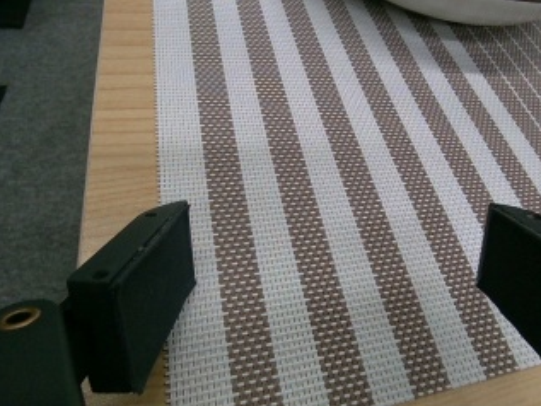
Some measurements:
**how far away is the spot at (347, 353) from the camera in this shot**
The distance from the camera to the spot at (347, 353) is 9.7 cm.

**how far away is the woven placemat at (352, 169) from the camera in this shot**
The distance from the camera to the woven placemat at (352, 169) is 13.0 cm.

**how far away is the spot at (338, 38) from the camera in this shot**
The distance from the camera to the spot at (338, 38) is 17.1 cm.

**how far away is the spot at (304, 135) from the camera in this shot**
The distance from the camera to the spot at (304, 135) is 13.6 cm.

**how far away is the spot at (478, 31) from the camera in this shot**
The distance from the camera to the spot at (478, 31) is 19.2 cm.

